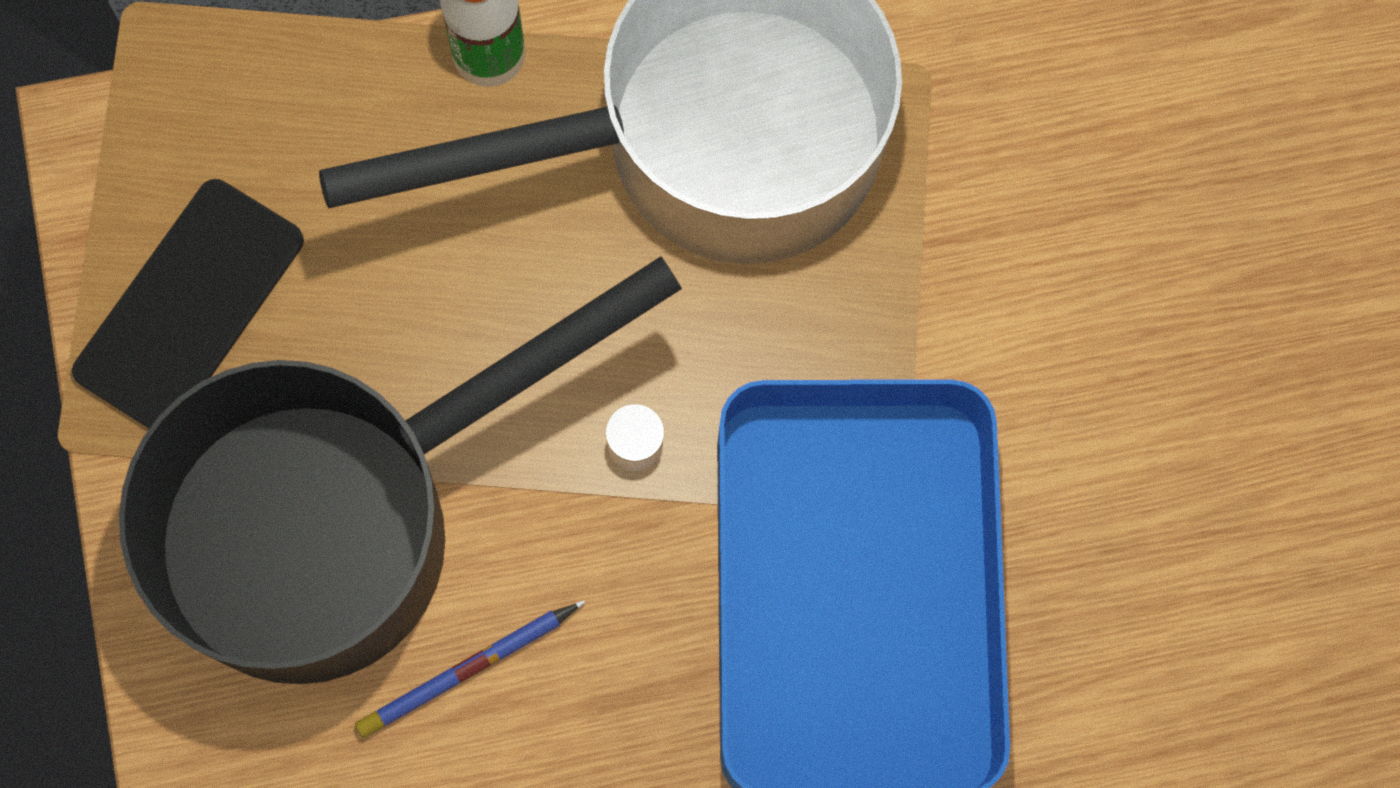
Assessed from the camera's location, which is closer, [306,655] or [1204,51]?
[306,655]

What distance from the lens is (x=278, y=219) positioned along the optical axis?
134.3 cm

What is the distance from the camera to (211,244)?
1338 mm

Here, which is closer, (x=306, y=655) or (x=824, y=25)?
(x=306, y=655)

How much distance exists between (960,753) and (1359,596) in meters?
0.254

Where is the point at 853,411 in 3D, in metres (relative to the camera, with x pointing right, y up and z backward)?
(0.091, -0.010, -1.326)

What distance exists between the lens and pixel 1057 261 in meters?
1.355

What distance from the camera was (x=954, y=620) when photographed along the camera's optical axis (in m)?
1.297

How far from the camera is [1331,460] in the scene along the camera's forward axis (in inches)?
52.30

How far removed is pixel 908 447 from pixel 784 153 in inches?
7.73

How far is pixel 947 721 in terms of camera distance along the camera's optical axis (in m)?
1.283

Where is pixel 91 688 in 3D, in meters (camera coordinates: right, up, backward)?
(-0.538, -0.260, -1.981)

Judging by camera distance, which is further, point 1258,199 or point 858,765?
point 1258,199

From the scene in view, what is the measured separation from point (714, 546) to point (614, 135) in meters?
0.246

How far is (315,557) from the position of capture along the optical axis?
129.8 cm

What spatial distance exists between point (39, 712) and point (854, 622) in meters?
0.967

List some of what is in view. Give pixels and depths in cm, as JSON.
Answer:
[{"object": "phone", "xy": [188, 302], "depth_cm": 132.9}, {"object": "pot", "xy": [707, 124], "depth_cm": 136.7}]

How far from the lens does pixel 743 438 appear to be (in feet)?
4.333
